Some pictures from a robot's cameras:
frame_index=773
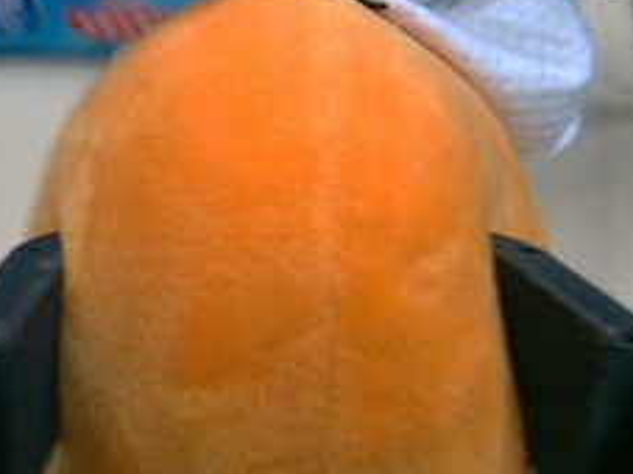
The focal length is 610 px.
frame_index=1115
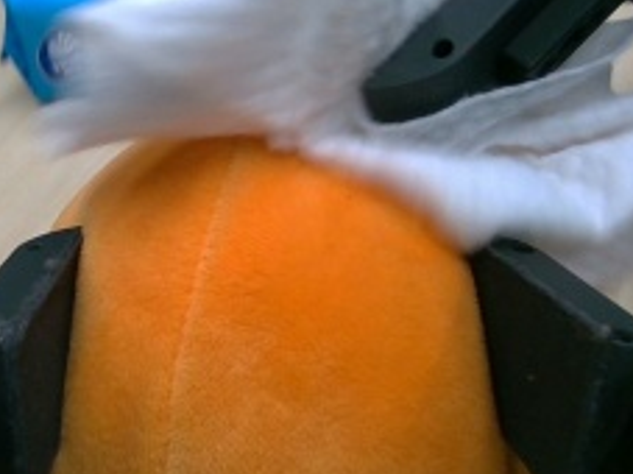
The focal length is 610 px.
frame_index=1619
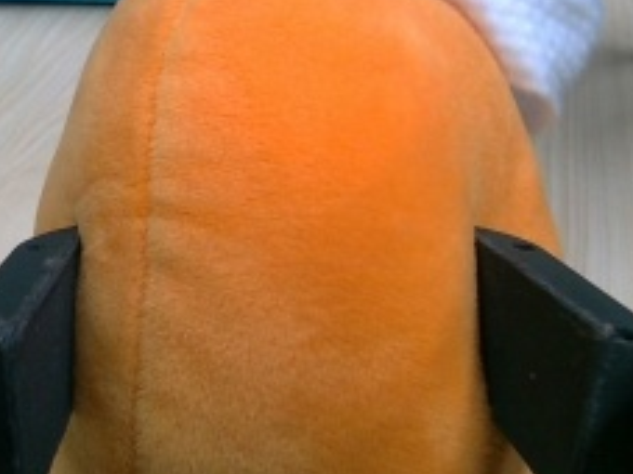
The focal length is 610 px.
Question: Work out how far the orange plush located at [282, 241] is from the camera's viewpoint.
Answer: The range from the camera to the orange plush located at [282, 241] is 7.6 centimetres.

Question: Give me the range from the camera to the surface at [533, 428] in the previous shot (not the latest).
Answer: From where the picture was taken, the surface at [533, 428] in the previous shot (not the latest) is about 7.7 centimetres away.

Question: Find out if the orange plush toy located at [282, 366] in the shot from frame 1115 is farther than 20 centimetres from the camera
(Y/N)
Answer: N.

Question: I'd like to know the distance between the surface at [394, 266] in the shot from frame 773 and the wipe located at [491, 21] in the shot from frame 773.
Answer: Straight-line distance, the surface at [394, 266] in the shot from frame 773 to the wipe located at [491, 21] in the shot from frame 773: 8.9 centimetres.

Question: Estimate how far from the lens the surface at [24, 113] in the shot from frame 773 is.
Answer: The z-distance from the camera to the surface at [24, 113] in the shot from frame 773 is 27.3 centimetres.

